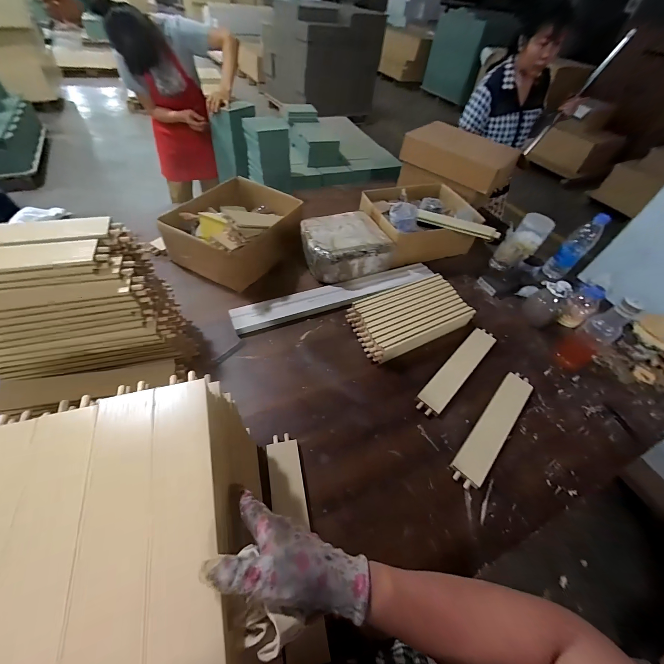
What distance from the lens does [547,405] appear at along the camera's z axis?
0.65 meters

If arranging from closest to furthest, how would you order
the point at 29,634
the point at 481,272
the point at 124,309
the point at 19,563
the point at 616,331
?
the point at 29,634
the point at 19,563
the point at 124,309
the point at 616,331
the point at 481,272

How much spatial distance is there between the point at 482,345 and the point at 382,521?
1.486 feet

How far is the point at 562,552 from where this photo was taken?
110.1 centimetres

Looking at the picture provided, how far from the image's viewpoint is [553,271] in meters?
0.96

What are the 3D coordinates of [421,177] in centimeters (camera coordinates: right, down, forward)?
(33.4, -57.3, 110.6)

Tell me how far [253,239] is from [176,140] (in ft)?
4.07

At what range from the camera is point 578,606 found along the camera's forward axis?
100.9cm

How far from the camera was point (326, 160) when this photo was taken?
1.53m

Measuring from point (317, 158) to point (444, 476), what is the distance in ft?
5.02

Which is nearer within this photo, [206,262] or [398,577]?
[398,577]

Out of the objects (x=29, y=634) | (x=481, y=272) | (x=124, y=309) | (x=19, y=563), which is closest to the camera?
(x=29, y=634)

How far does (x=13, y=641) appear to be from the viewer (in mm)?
213

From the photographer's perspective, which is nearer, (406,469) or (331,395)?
(406,469)

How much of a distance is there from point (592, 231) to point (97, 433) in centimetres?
113.9

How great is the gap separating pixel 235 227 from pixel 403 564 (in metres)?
0.71

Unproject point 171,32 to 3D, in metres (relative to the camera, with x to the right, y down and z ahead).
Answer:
(-0.663, -1.234, 1.226)

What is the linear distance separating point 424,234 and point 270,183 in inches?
31.66

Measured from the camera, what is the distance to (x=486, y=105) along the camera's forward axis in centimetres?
129.1

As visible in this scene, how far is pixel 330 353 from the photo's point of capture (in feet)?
2.27

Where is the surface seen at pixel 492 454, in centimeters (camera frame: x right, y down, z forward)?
(30.5, 23.3, 56.6)

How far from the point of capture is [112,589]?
0.773 feet

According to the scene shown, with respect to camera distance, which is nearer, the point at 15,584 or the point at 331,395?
the point at 15,584
